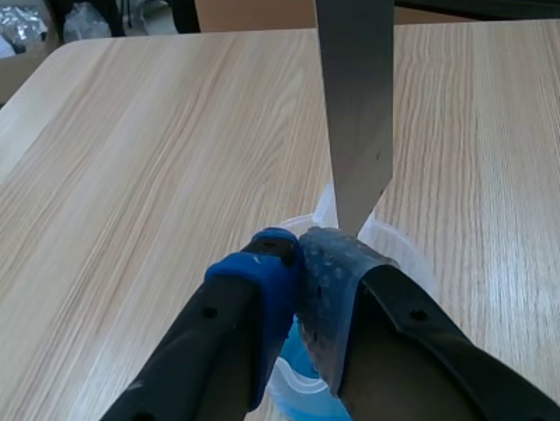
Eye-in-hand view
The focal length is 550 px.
the point at [535, 293] depth from viewpoint ... 342 mm
distance camera to the point at [326, 150] ... 474 mm
the point at [49, 139] camera range ... 540 mm
spatial distance the point at [461, 211] to the point at [188, 244] ... 197 mm
